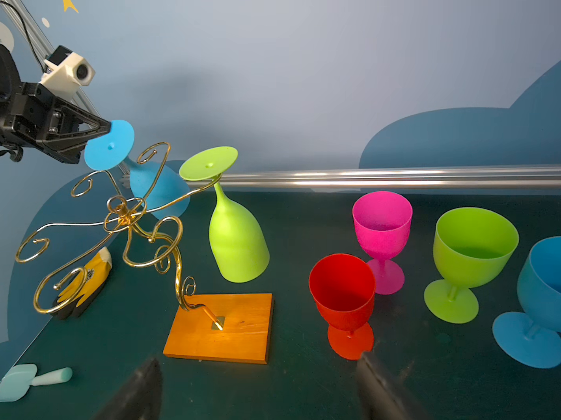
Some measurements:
- Which is horizontally closer to the image's right edge, the pink goblet @ column 381, row 209 or the green goblet @ column 476, row 243? Format: JSON
- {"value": "the green goblet"}
- If this photo were printed as a transparency, would the pink goblet @ column 381, row 209 appear on the right or left when viewed face-up? Format: JSON
- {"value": "right"}
